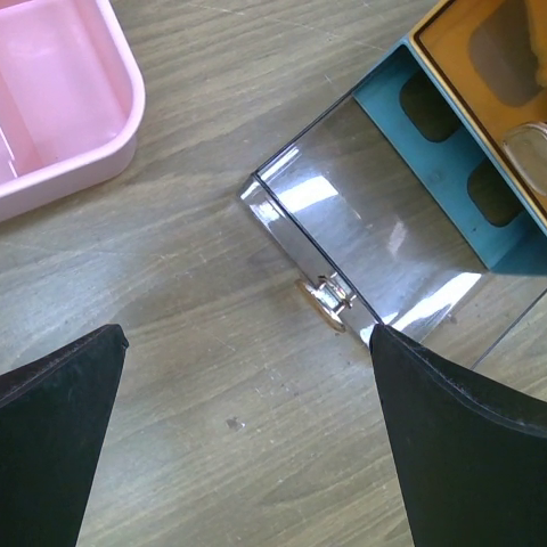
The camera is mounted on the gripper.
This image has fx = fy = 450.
To back away from the pink tray at (22, 91), should the gripper move toward the right or left side of the image? Answer: Right
Want the pink tray at (22, 91) farther from the image centre? Push it from which side, left or right? Answer: Right
